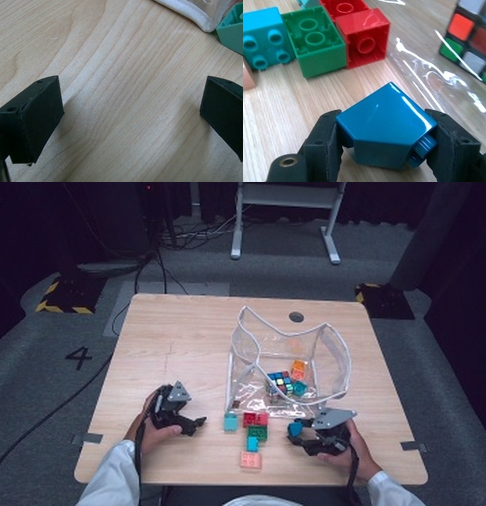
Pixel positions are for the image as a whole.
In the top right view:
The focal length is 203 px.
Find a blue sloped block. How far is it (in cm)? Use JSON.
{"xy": [385, 128], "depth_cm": 7.6}
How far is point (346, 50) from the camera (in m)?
0.13
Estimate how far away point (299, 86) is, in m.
0.14
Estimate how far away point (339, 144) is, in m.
0.08
